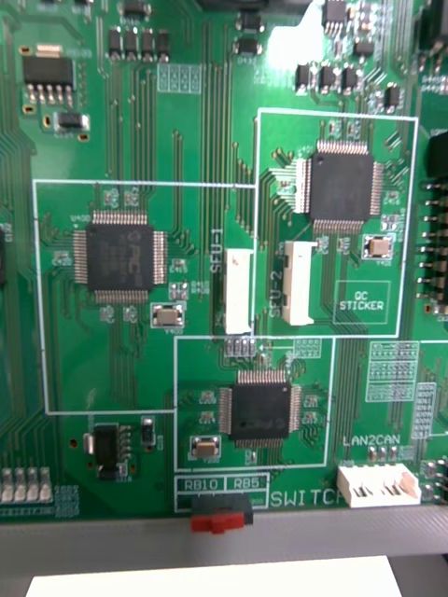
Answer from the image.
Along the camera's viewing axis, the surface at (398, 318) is 61 mm out.
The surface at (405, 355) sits 63 mm from the camera.
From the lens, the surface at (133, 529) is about 64 mm away.
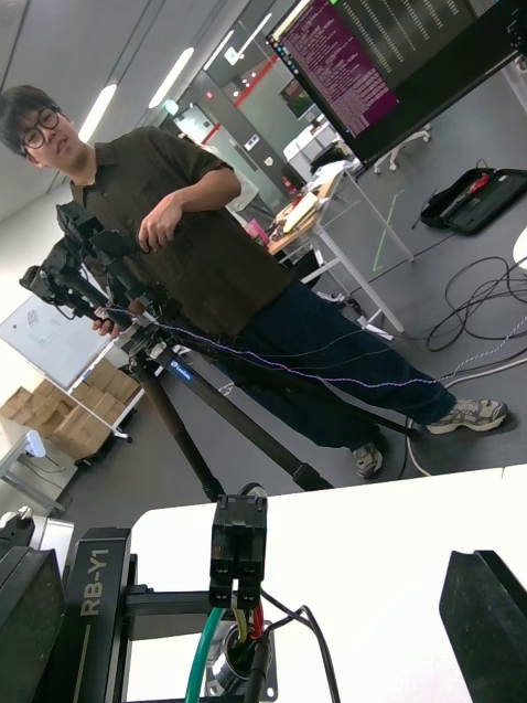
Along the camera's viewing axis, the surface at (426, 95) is 1576 mm out.
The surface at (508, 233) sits 2104 mm from the camera.
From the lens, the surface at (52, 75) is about 3585 mm away.
